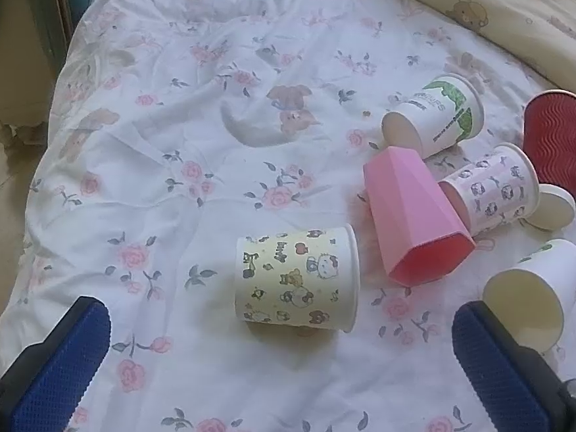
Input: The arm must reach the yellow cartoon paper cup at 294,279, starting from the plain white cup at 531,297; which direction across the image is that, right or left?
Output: left
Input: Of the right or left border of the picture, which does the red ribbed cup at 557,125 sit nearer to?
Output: right
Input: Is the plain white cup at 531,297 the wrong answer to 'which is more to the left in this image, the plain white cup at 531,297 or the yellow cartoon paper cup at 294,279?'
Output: yes
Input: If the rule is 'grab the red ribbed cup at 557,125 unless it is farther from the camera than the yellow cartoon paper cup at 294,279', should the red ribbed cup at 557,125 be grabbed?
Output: no
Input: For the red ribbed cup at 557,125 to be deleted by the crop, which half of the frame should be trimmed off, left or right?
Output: right
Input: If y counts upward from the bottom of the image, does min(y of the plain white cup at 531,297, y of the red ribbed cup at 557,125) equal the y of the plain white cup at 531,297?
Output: yes
